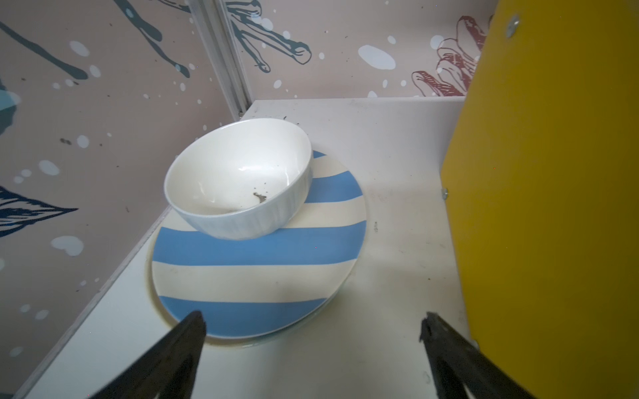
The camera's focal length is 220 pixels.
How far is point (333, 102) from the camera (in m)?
0.391
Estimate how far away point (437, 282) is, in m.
0.178
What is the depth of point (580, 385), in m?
0.075
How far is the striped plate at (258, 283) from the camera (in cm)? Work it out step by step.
Physical size ~ 18.4 cm
Edges: (159, 297), (365, 212)
Apparent size = sqrt((365 - 159)**2 + (297 - 212)**2) = 223 px
Distance = focal length * physical size / apparent size = 220 * 18.4 / 223 = 18.2 cm
